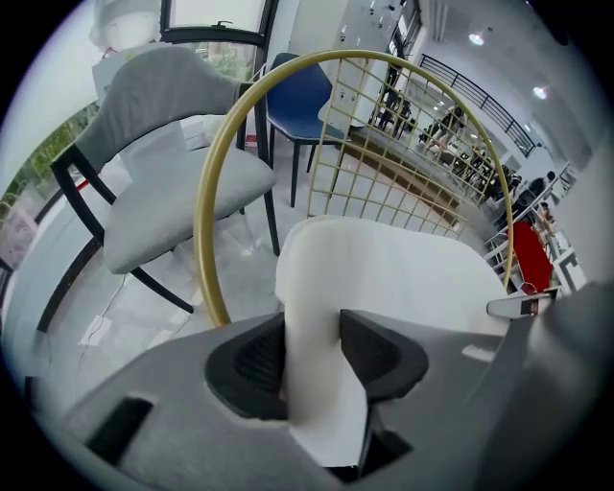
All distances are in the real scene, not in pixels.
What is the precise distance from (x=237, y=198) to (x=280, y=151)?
127.7 centimetres

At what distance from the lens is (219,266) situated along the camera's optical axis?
58.7 centimetres

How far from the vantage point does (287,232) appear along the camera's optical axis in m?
0.77

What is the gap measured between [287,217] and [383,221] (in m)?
0.70

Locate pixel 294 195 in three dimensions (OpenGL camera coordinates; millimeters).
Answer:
(-92, 280, -815)

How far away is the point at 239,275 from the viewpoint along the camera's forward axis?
23.10 inches

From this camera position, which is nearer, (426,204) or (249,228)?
(249,228)

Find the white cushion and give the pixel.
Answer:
(384, 278)

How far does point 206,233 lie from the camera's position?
0.261 ft

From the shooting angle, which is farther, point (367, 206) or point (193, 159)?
point (367, 206)

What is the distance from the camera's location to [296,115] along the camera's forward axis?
2.385 feet

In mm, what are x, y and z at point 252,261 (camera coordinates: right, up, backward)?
(-262, -84, -637)

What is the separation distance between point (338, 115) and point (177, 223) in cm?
170.2

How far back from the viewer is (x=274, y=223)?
0.55 meters

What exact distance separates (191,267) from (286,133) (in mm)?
749

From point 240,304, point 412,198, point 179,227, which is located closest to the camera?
point 179,227

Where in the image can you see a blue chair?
[297,96]

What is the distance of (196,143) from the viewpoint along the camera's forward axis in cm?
71.6

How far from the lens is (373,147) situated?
1618 mm
